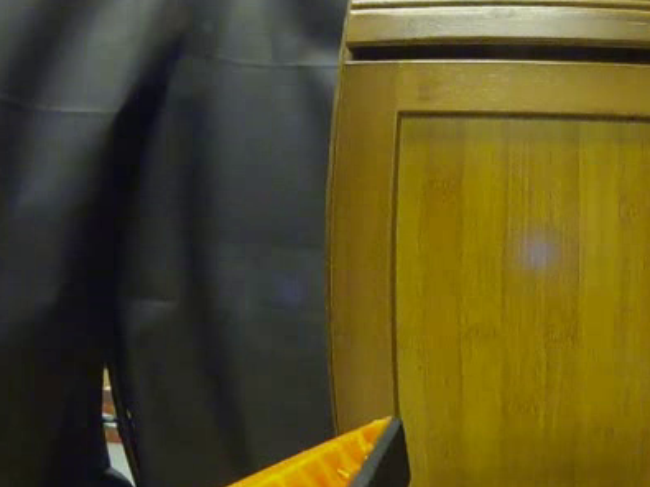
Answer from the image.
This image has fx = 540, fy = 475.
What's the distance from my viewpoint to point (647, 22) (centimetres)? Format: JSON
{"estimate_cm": 21.7}
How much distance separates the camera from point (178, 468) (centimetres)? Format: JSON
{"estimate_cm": 69.8}
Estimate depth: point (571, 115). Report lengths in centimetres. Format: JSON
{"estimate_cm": 23.2}
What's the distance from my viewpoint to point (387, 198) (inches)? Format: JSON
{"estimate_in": 10.1}
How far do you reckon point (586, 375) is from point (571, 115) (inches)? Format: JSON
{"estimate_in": 6.0}
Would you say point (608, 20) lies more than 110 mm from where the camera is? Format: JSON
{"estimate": true}
